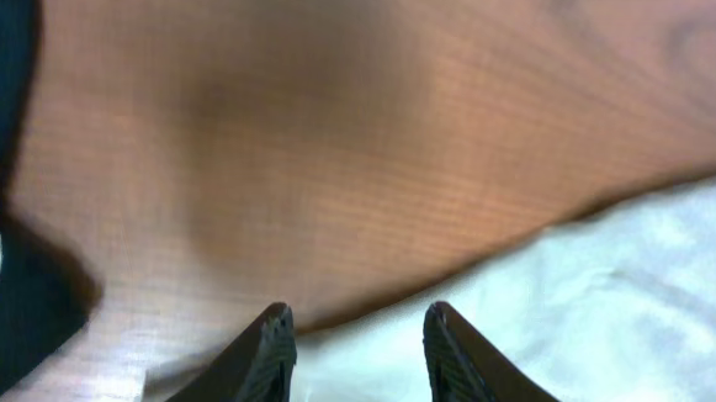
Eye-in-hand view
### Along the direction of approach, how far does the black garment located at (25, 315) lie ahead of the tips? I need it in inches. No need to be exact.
about 1in

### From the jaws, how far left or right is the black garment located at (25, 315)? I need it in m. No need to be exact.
0.11m to the left

